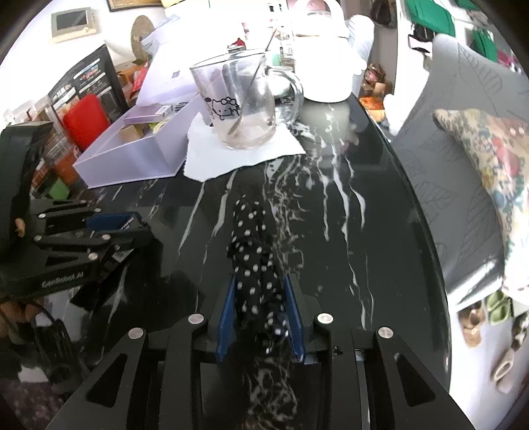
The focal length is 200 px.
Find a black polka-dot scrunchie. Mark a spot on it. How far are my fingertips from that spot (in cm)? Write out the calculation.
Where the fingertips would meet: pixel (261, 281), depth ≈ 12.9 cm
Black polka-dot scrunchie: pixel (260, 294), depth ≈ 10.4 cm
Ahead = object depth - fingertip depth = 10.4 - 12.9 = -2.5 cm
Right of the fingertips ≈ -0.1 cm
Down from the fingertips ≈ 0.0 cm
Total distance = sqrt(ahead^2 + right^2 + down^2) = sqrt((-2.5)^2 + (-0.1)^2 + 0.0^2) = 2.5 cm
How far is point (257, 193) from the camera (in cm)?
18.0
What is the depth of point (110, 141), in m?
0.301
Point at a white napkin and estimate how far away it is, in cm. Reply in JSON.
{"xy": [210, 158], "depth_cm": 22.3}
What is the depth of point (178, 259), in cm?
15.4
